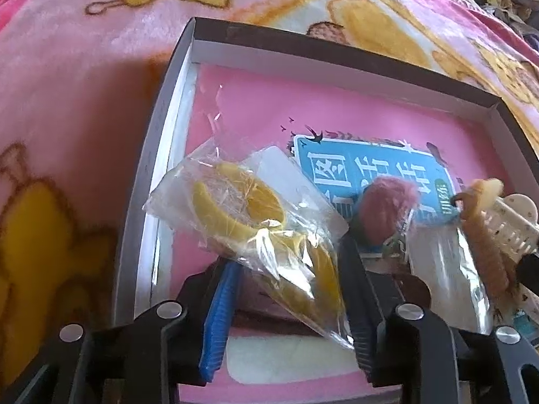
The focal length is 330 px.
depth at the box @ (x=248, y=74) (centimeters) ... 24
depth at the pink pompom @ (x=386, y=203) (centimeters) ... 16
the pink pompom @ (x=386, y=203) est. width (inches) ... 1
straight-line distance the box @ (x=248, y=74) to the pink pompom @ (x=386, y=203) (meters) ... 0.14
